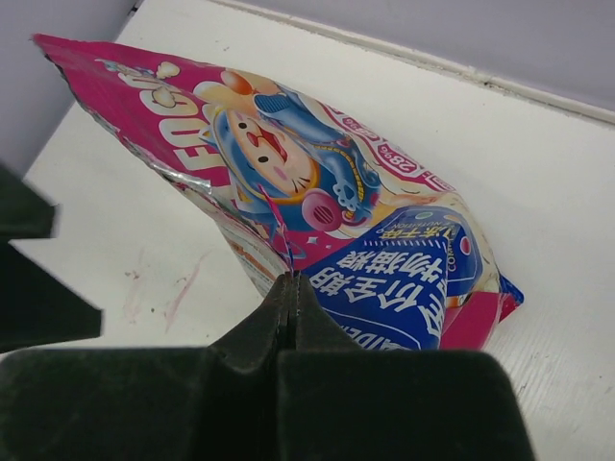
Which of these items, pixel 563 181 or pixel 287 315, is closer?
pixel 287 315

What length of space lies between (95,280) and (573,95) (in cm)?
64.2

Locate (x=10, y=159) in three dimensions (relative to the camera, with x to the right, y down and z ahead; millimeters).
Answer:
(-521, -126, 646)

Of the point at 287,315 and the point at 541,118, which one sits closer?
the point at 287,315

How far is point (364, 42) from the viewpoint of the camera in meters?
0.51

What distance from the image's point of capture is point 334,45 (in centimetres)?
51.6

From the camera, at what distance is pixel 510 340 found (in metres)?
0.36

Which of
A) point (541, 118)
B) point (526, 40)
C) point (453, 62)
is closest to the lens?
point (526, 40)

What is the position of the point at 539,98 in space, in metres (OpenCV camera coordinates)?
(0.257, -0.150, 0.418)

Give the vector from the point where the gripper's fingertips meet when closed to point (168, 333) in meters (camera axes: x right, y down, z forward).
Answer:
(-0.173, 0.108, 0.326)

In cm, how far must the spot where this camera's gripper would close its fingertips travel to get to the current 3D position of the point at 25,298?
13.6

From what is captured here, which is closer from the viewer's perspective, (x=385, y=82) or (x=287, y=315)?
(x=287, y=315)

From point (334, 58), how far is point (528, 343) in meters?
0.41

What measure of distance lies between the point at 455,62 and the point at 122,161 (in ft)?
1.61

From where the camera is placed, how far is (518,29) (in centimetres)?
37.6

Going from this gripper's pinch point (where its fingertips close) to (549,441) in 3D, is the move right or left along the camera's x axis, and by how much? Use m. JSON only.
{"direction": "right", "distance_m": 0.221}

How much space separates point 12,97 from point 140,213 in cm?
32.2

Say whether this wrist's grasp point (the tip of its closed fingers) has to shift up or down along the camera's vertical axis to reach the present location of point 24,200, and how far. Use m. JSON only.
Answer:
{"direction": "up", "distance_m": 0.030}

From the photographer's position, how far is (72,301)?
0.610 ft

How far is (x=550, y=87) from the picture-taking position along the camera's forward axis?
16.34 inches

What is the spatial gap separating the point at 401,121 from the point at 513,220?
6.80 inches

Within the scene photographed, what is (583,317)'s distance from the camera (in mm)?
351

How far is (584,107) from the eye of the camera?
0.40m

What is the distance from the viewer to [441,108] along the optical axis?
448 millimetres

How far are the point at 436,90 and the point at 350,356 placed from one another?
484mm

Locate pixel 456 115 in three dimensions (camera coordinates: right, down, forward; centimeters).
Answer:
(17.2, -13.7, 44.0)

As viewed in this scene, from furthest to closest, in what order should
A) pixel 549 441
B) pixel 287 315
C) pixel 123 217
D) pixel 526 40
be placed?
pixel 123 217, pixel 526 40, pixel 549 441, pixel 287 315
